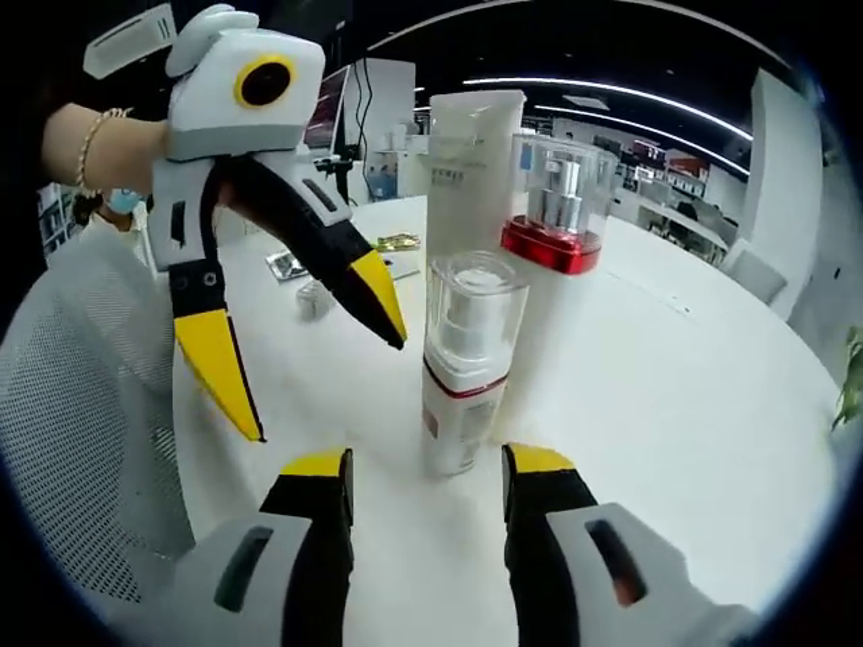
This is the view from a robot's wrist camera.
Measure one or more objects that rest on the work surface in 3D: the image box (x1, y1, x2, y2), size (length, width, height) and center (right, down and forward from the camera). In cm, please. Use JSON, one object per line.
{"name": "small clear bottle", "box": [422, 251, 527, 476], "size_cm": [3.1, 2.8, 12.3], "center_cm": [1.1, 3.5, 12.2]}

